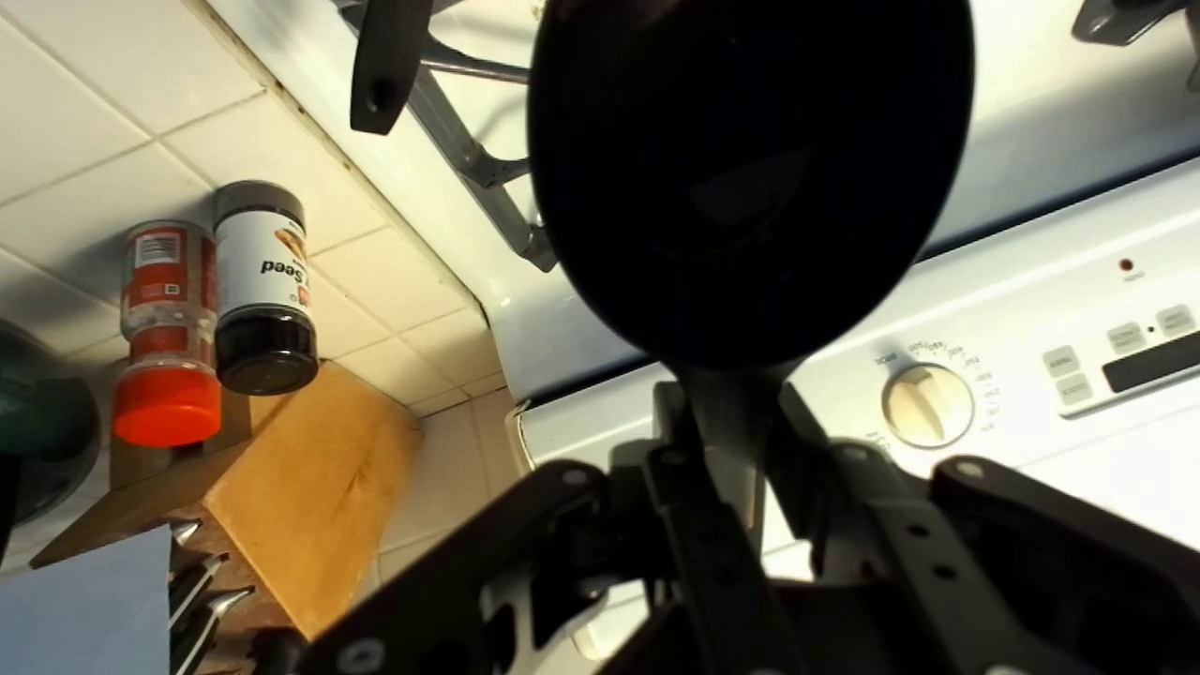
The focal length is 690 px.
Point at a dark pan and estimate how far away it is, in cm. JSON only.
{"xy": [750, 318], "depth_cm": 16.0}
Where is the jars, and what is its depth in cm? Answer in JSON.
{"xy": [266, 262], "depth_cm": 34.2}
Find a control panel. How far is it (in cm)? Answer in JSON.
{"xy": [1022, 404], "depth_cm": 40.3}
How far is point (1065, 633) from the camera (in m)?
0.10
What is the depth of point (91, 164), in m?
0.33
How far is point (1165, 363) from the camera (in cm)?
39.6
